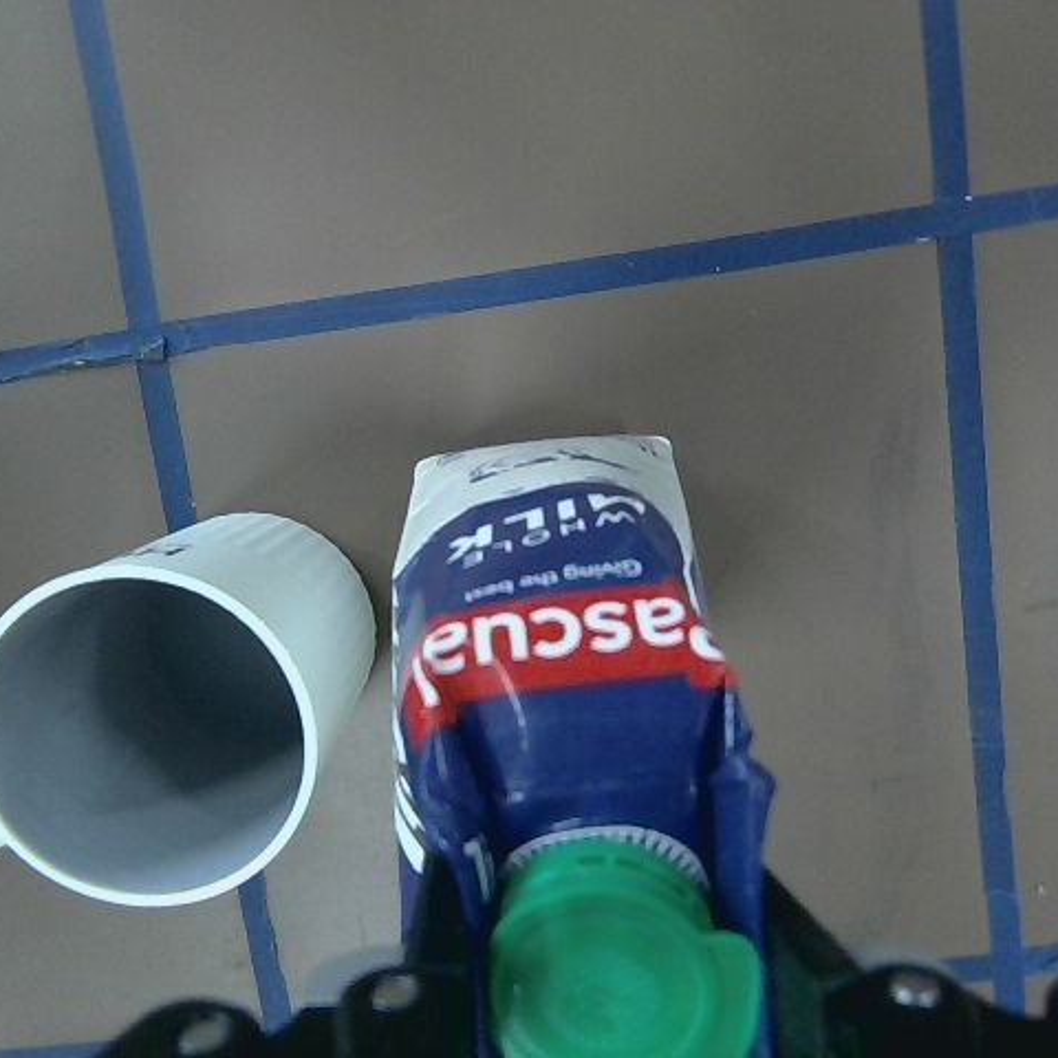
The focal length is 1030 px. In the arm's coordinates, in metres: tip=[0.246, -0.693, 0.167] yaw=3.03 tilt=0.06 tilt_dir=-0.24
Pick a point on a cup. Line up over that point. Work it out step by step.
Cup: at (157, 704)
Going straight down, the gripper lands at: (593, 898)
Error right in the picture ≈ -0.134 m
Error up in the picture ≈ -0.009 m (measured parallel to the ground, though from here the point appears above the landing spot)
Picture right, in the arm's axes = (cos(yaw), sin(yaw)) = (cos(3.03), sin(3.03)) = (-0.994, 0.111)
Picture up, in the arm's axes = (-sin(yaw), cos(yaw)) = (-0.111, -0.994)
Move = error right * picture right + error up * picture up = -0.134 * (-0.994, 0.111) + (-0.009) * (-0.111, -0.994) = (0.134, -0.006) m
New position = tip + move = (0.246, -0.693) + (0.134, -0.006) = (0.380, -0.699) m
Distance to move = sqrt(0.134^2 + (-0.006)^2) = 0.134 m
Lined up to begin with (within 0.02 m)? 0.134 >= 0.02, so no
